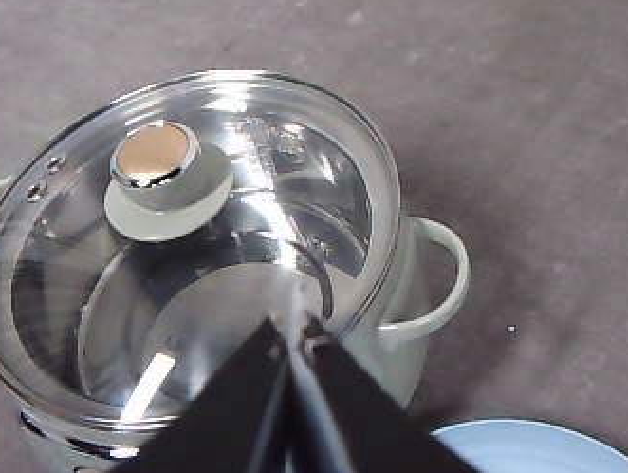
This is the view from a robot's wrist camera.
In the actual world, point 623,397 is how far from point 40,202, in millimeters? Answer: approximately 356 mm
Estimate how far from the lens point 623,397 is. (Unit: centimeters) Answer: approximately 50.2 cm
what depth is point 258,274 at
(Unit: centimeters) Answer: approximately 58.5 cm
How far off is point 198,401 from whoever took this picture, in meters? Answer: approximately 0.101 m
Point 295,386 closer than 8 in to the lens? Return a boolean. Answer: true
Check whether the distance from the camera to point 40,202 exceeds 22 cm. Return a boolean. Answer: true
